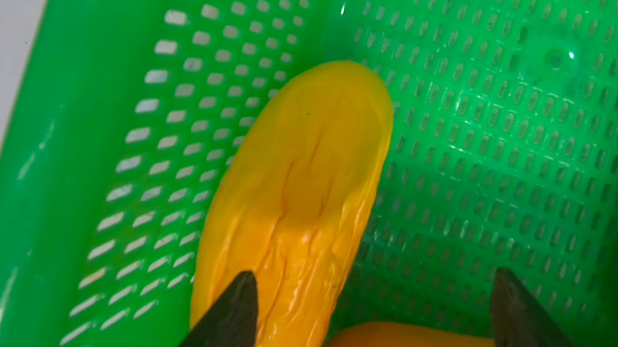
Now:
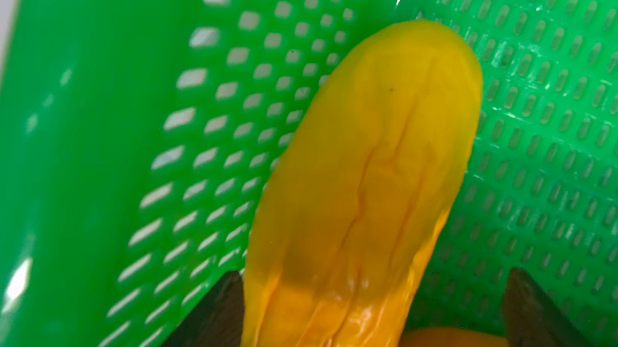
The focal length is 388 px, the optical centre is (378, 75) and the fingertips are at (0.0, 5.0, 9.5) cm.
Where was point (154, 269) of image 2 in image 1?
[117, 259]
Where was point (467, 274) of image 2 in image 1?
[395, 275]
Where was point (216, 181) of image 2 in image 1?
[170, 189]
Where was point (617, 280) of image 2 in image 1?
[522, 274]
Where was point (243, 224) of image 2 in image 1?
[195, 231]
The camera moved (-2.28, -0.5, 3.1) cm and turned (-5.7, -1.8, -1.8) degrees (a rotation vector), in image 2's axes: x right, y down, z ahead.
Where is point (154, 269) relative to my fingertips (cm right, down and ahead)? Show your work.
In image 1: (117, 259)
Lens distortion: small
With the camera's turn undone = (117, 259) rotated by (5.7, 1.8, 1.8) degrees = (139, 203)
Shift in y = 203 - 269 = -66 px
Pixels from centre = 203 - 75 = 128 px
Depth = (focal length × move down - pixels from centre × move ahead) / shift = (388 × (-0.5) - 128 × 3.1) / (-66) = (-194 - 396.8) / (-66) = -590.8 / (-66) = 9.0 cm
Right of the camera ≈ -5.2 cm
Down from the camera ≈ 4.2 cm
From the fingertips = (right, down, depth) - fingertips = (-5.2, 4.2, 9.0) - (0.0, 5.0, 9.5) = (-5.2, -0.8, -0.5) cm
Between the fingers? no
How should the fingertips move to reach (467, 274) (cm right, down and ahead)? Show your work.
In image 1: (395, 275)
Lens distortion: small
With the camera's turn undone = (395, 275) rotated by (5.7, 1.8, 1.8) degrees = (401, 229)
Shift in x = 401 - 467 = -66 px
Pixels from centre = 401 - 378 = 23 px
Depth = (focal length × move right - pixels from centre × move ahead) / shift = (388 × (-2.28) - 23 × 3.1) / (-66) = (-884.64 - 71.3) / (-66) = -955.94 / (-66) = 14.5 cm
Right of the camera ≈ 3.3 cm
Down from the camera ≈ 7.0 cm
From the fingertips = (right, down, depth) - fingertips = (3.3, 7.0, 14.5) - (0.0, 5.0, 9.5) = (3.3, 2.0, 5.0) cm
Between the fingers? no
